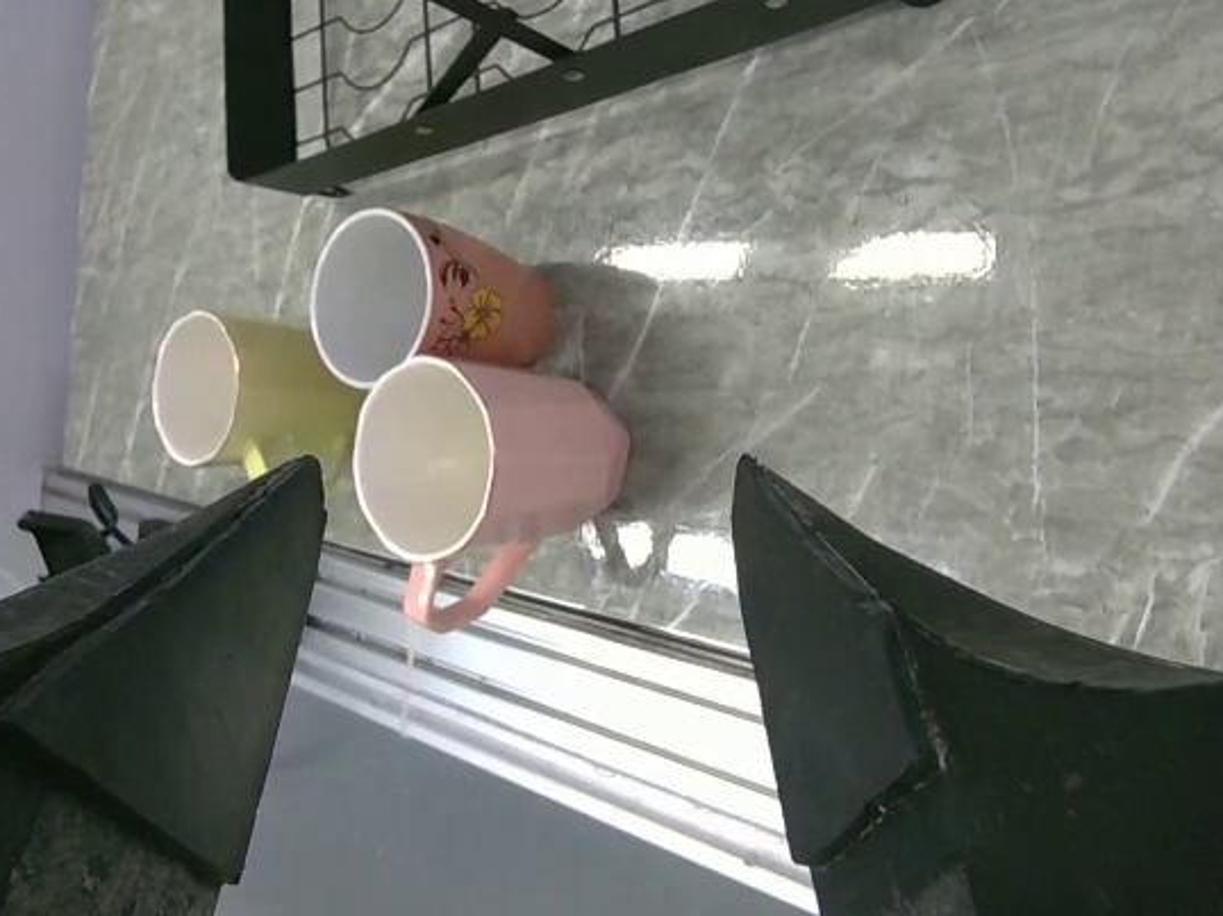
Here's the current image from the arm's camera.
**Question:** Please work out how wide the pink cup @ (548,467) is. Measure in inches. Tell me briefly.
**Answer:** 4.1 inches, roughly.

**Question:** Which of the pink cup @ (548,467) and the yellow cup @ (246,394) is at the front, depth-wise? Answer in a sentence.
**Answer:** I'd say the pink cup.

